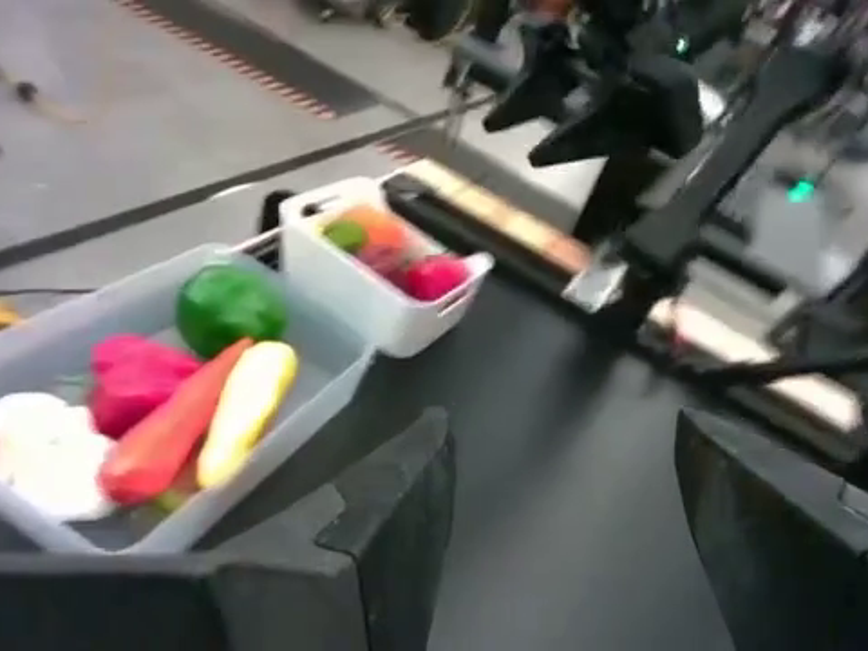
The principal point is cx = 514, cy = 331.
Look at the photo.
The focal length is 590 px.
position of the yellow squash wrt camera, x forward, y right, z down, units cm? Answer: (43.5, -18.7, 3.4)
